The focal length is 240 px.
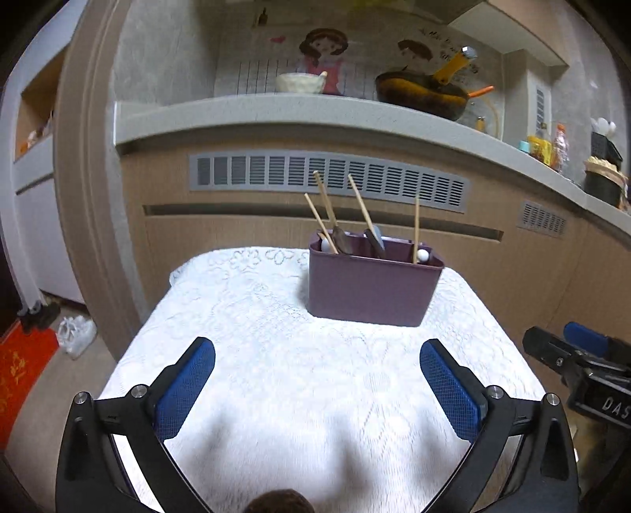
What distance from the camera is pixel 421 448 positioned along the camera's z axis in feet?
0.575

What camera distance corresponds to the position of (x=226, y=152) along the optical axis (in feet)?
1.342

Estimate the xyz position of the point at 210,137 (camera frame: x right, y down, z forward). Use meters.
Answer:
(-0.208, -0.254, 0.392)

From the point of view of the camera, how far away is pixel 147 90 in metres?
0.389

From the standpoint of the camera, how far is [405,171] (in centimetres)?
42.8

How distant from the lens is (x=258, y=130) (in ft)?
1.285

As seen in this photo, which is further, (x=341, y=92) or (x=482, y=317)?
(x=341, y=92)

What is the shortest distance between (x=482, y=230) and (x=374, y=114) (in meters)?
0.380

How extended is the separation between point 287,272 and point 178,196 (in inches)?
11.52

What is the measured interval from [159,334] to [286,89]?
0.516m

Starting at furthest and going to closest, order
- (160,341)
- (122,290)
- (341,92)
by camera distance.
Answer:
(341,92) → (122,290) → (160,341)

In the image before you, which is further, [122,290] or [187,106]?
[122,290]

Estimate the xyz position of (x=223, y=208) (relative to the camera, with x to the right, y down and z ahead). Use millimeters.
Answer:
(-195, -123, 471)

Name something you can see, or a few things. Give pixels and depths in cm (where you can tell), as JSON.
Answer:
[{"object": "white lace-covered worktop", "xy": [276, 355]}, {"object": "purple utensil holder", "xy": [371, 288], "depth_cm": 32.4}]

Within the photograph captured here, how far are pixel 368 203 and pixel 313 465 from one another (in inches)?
17.26

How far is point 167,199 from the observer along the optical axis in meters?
0.449

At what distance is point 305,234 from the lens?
494mm

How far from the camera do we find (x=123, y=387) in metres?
0.194
